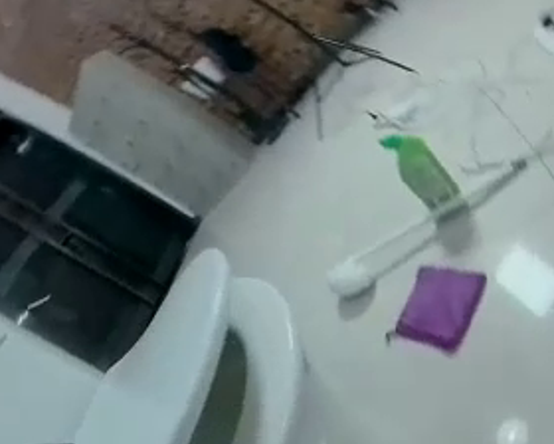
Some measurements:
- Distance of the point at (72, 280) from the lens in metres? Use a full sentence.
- From where the picture was taken, the point at (72, 280) is about 2.20 meters away.
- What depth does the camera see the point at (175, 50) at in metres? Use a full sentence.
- Looking through the camera, the point at (175, 50) is about 2.62 meters away.
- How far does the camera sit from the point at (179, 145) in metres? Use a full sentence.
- From the lens, the point at (179, 145) is about 2.86 meters away.
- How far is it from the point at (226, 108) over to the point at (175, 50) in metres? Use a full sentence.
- The actual distance between the point at (226, 108) and the point at (175, 50) is close to 0.72 meters.
